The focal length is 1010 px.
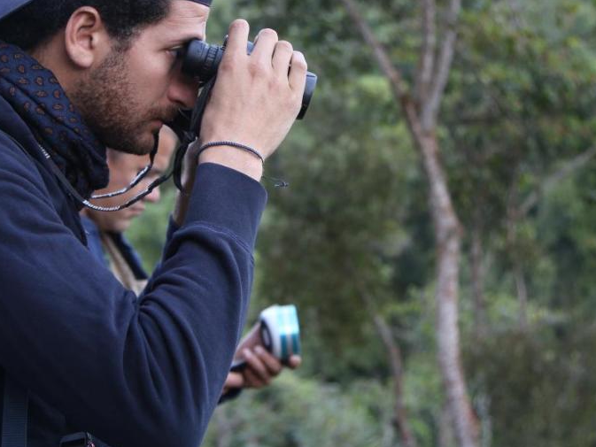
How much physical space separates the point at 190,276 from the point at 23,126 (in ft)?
0.80

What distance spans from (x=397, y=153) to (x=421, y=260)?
1082 cm

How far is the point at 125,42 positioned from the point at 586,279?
19661 mm

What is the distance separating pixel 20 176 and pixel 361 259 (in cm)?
716

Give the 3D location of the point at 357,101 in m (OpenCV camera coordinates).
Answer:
(0.59, -1.21, 10.05)

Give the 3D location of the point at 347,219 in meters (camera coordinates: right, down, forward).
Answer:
(0.39, -0.04, 8.07)

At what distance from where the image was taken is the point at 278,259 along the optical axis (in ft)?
26.5

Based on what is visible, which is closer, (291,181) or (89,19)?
(89,19)

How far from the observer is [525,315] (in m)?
8.89

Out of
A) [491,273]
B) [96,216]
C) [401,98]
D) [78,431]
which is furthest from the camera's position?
[491,273]

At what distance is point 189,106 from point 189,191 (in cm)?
10

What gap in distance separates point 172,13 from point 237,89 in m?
0.11

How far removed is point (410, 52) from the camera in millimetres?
7467

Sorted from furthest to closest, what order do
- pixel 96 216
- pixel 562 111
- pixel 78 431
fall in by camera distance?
pixel 562 111
pixel 96 216
pixel 78 431

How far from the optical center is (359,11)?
287 inches

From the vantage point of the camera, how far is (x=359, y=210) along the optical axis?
26.6ft

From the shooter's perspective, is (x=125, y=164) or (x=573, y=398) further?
(x=573, y=398)

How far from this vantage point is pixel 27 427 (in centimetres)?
101

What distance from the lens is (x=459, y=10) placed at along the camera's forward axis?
710 centimetres

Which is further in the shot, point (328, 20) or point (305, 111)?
point (328, 20)

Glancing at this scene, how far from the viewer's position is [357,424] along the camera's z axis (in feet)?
47.8

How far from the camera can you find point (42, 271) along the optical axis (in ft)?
3.09

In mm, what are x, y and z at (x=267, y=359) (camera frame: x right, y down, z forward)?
(-58, 260, 1958)
